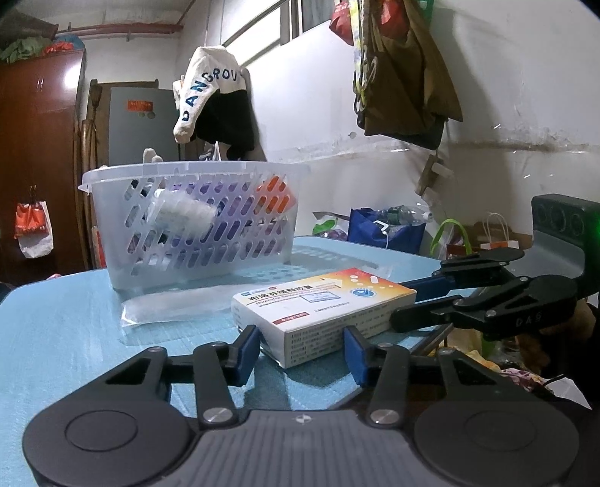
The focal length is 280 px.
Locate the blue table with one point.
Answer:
[62,332]

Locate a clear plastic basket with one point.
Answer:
[194, 222]

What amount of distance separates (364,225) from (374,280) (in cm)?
69.0

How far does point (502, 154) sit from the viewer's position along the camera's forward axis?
0.622 metres

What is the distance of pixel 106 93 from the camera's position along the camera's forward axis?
2026 mm

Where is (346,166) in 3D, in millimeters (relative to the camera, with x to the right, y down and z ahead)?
(181, -302, 1074)

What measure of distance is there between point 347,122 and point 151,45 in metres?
2.851

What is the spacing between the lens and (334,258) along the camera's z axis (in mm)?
398

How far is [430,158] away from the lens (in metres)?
0.764

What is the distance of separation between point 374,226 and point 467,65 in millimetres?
621

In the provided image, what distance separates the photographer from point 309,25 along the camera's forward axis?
1.145 meters

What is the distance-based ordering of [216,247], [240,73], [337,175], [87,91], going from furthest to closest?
[87,91] > [240,73] > [337,175] > [216,247]

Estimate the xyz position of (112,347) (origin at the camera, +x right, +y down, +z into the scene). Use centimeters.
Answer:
(-12.8, 6.8, 15.2)

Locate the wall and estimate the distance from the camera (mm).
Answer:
(496, 80), 572 mm

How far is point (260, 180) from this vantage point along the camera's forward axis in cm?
31.7

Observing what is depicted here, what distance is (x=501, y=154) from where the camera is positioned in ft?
2.050

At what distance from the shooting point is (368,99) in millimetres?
652

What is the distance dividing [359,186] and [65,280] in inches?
38.12

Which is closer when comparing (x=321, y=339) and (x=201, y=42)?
(x=321, y=339)

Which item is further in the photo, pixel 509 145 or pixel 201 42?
pixel 201 42
